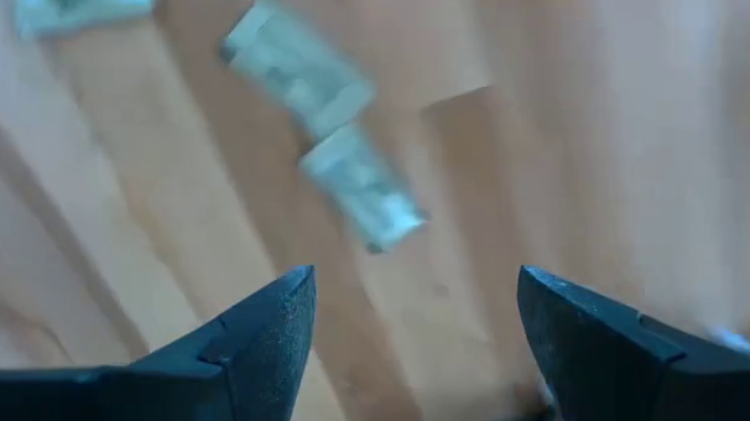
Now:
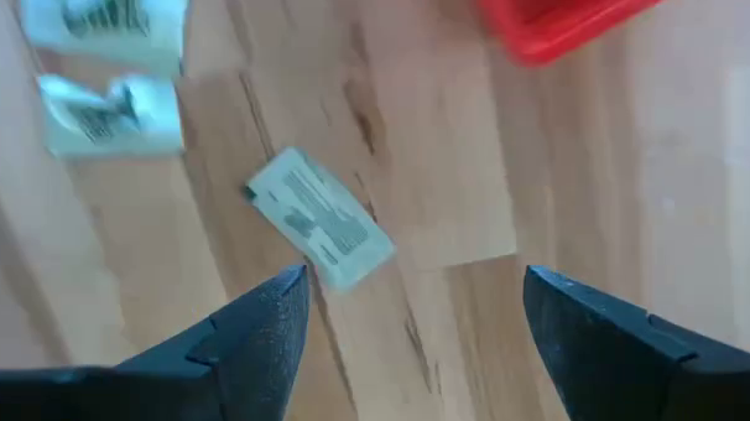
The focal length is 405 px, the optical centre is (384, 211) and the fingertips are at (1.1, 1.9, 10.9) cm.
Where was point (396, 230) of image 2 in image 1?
[373, 73]
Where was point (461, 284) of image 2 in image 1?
[438, 122]
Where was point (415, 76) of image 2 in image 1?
out of view
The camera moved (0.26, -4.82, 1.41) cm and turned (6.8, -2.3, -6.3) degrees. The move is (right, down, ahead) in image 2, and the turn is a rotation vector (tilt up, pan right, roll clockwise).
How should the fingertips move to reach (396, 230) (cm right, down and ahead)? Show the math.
Same point in image 1: (373, 73)
Lens distortion: small
Corrected for the turn = (373, 73) rotated by (-6.8, 2.3, 6.3) degrees = (401, 125)
Disparity in y = 125 - 230 = -105 px
Pixels from centre = 125 - 211 = -86 px
Depth = (focal length · move down - pixels from centre · move ahead) / disparity = (405 · (-4.82) - (-86) · 1.41) / (-105) = (-1952.1 - (-121.26)) / (-105) = -1830.84 / (-105) = 17.4 cm
Right of the camera = (x - centre x) · depth / focal length = (396 - 384) · 17.4 / 405 = 0.5 cm
Down from the camera = (y - centre y) · depth / focal length = (230 - 211) · 17.4 / 405 = 0.8 cm
From the fingertips = (right, down, depth) - fingertips = (0.5, 0.8, 17.4) - (1.1, 1.9, 10.9) = (-0.6, -1.1, 6.5) cm
Between the fingers? no
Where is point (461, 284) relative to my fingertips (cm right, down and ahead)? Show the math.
Same point in image 1: (438, 122)
Lens distortion: small
Corrected for the turn = (438, 122) rotated by (-6.8, 2.3, 6.3) degrees = (460, 178)
Disparity in y = 178 - 284 = -106 px
Pixels from centre = 178 - 211 = -33 px
Depth = (focal length · move down - pixels from centre · move ahead) / disparity = (405 · (-4.82) - (-33) · 1.41) / (-106) = (-1952.1 - (-46.53)) / (-106) = -1905.57 / (-106) = 18.0 cm
Right of the camera = (x - centre x) · depth / focal length = (461 - 384) · 18.0 / 405 = 3.4 cm
Down from the camera = (y - centre y) · depth / focal length = (284 - 211) · 18.0 / 405 = 3.2 cm
From the fingertips = (right, down, depth) - fingertips = (3.4, 3.2, 18.0) - (1.1, 1.9, 10.9) = (2.3, 1.3, 7.1) cm
Between the fingers? no
